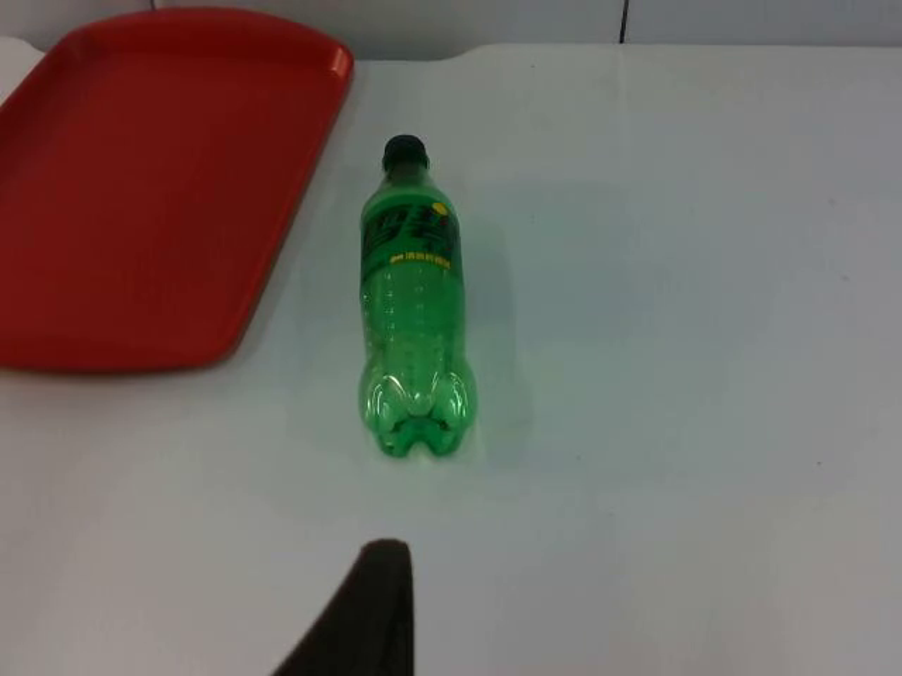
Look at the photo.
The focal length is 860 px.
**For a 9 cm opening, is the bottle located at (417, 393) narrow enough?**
Yes.

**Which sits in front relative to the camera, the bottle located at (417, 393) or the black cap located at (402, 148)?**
The bottle.

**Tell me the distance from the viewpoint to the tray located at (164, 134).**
About 656 mm.

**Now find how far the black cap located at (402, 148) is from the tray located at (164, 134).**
About 205 mm.

